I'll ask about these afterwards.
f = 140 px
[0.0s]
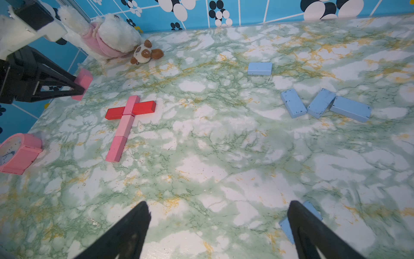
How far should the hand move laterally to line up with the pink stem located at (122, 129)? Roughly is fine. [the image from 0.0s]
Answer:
Left: 10 inches.
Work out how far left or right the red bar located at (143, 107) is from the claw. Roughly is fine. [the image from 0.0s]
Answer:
Left: 8 inches.
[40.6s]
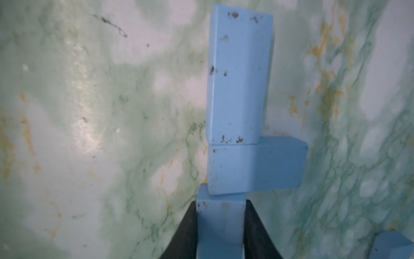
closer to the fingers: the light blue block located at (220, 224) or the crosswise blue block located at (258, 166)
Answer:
The light blue block.
